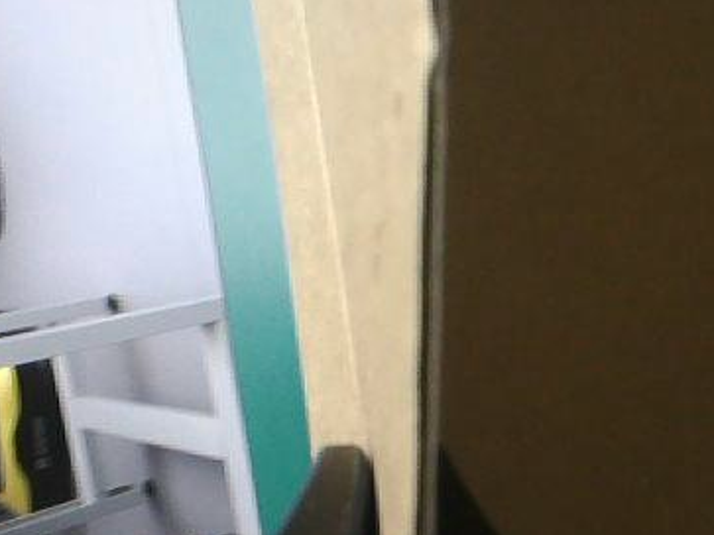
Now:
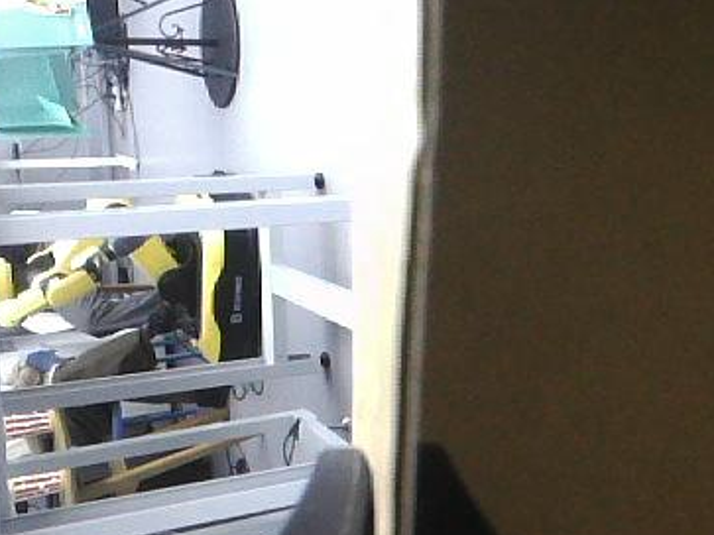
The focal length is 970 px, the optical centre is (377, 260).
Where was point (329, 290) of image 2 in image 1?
[143, 411]
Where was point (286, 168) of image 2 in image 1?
[71, 295]
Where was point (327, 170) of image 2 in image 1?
[118, 289]
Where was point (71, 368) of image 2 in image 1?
out of view
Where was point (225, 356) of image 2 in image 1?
[36, 506]
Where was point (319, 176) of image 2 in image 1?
[111, 297]
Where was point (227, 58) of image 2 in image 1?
out of view
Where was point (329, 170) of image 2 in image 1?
[120, 289]
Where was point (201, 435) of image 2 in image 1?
out of view
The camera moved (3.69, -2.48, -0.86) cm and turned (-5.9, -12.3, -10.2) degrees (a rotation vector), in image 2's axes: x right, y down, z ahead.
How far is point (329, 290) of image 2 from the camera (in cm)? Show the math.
Same point in image 1: (143, 411)
Lens distortion: small
With the camera's turn undone = (143, 411) rotated by (5.9, 12.3, 10.2) degrees = (343, 283)
Disparity in x = 343 - 329 = 14 px
Pixels from centre = 343 - 377 = -34 px
Depth = (focal length * move right - pixels from centre * move ahead) / disparity = (970 * 3.69 - (-34) * (-0.86)) / 14 = (3579.3 - 29.24) / 14 = 3550.06 / 14 = 253.6 cm
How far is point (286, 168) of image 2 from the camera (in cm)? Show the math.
Same point in image 1: (71, 295)
Lens distortion: small
With the camera's turn undone = (71, 295) rotated by (5.9, 12.3, 10.2) degrees = (294, 161)
Disparity in x = 294 - 286 = 8 px, too small to triangulate
Estimated depth ~ 281.8 cm
